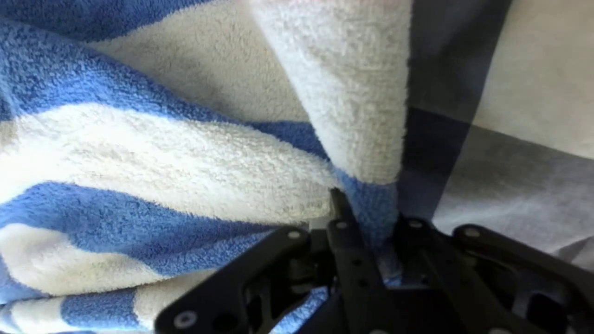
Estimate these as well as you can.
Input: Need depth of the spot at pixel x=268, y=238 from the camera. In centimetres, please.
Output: 11.9 cm
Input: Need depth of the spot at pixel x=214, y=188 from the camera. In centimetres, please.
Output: 18.9 cm
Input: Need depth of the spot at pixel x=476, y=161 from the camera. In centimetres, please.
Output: 16.6 cm
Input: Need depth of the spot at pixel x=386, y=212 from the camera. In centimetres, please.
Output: 13.6 cm
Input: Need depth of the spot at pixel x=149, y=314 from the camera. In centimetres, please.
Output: 20.8 cm
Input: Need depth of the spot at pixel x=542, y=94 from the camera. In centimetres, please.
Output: 14.6 cm
